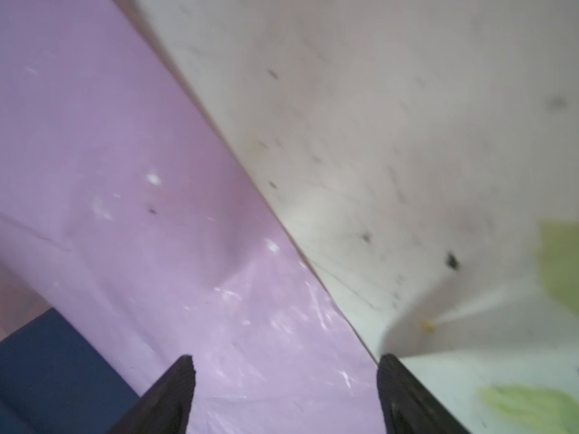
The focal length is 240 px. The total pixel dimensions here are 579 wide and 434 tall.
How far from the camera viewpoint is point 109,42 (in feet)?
0.28

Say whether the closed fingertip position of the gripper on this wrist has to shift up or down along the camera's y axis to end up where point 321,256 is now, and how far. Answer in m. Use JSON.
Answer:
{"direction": "up", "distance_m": 0.042}

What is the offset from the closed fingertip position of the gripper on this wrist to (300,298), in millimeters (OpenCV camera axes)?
(7, -23, 8)

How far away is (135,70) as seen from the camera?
0.09 m

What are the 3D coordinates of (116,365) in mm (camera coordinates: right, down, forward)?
(-143, 115, 193)

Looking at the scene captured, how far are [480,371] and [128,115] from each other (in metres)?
0.16

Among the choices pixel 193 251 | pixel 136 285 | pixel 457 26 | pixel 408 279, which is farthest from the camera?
pixel 136 285

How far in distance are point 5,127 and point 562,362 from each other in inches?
9.58

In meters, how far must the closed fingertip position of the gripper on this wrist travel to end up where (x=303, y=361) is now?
0.03

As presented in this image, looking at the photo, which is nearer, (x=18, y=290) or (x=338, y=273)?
(x=338, y=273)

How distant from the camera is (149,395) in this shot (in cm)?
6.7

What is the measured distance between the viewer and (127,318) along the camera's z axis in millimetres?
155

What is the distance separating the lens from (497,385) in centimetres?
8.5

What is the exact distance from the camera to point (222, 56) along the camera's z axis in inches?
2.91

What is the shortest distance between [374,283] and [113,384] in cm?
23.3

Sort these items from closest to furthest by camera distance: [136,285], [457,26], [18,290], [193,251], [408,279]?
1. [457,26]
2. [408,279]
3. [193,251]
4. [136,285]
5. [18,290]

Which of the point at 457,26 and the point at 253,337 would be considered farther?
the point at 253,337

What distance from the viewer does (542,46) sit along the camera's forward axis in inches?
2.07

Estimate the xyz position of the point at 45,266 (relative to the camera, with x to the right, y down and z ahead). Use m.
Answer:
(-0.169, 0.032, 0.165)

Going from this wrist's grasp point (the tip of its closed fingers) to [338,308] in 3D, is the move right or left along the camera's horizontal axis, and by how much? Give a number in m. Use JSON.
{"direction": "right", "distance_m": 0.022}

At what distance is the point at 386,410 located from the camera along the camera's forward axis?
0.08m

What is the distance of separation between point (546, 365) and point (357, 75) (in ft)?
0.34

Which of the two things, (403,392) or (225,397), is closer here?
(403,392)

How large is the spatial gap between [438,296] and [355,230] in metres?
0.03

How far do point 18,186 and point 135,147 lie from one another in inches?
3.91

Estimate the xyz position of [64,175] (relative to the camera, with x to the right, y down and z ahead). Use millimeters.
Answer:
(-110, -19, 119)

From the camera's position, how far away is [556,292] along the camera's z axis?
0.07 metres
